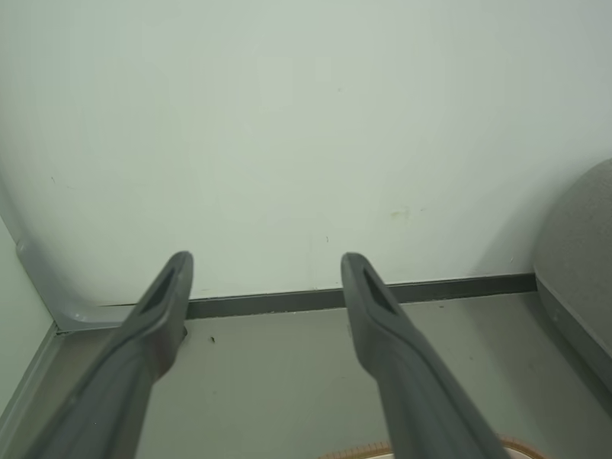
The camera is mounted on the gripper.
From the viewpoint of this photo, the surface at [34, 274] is 55.2 cm away.
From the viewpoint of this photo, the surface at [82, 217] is 57.0 cm away.
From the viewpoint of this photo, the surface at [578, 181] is 60.4 cm away.
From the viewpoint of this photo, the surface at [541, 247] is 66.4 cm away.
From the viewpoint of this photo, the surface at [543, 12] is 50.0 cm away.
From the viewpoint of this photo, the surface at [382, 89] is 53.0 cm away.
